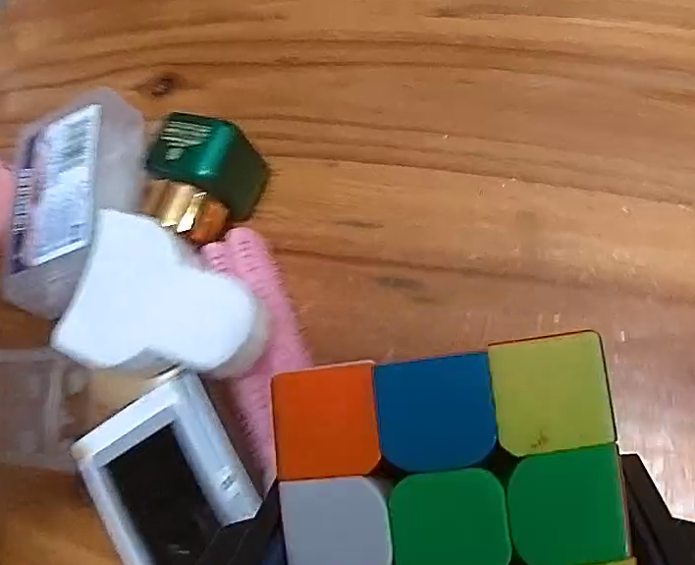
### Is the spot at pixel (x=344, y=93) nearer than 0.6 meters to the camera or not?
Yes

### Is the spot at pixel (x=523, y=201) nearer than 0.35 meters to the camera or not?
Yes

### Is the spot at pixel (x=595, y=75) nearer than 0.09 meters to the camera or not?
No

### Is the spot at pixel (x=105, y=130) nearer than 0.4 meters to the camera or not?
Yes

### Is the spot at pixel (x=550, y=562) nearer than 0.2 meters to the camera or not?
Yes

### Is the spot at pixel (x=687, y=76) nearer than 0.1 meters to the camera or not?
No

